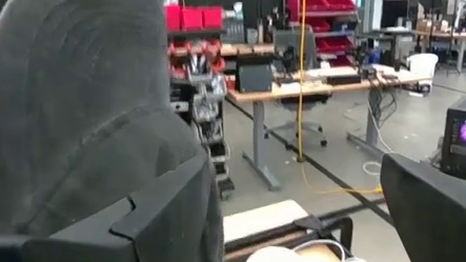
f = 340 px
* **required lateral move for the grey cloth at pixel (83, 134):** Left.
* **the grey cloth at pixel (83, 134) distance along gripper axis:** 4.1 cm.
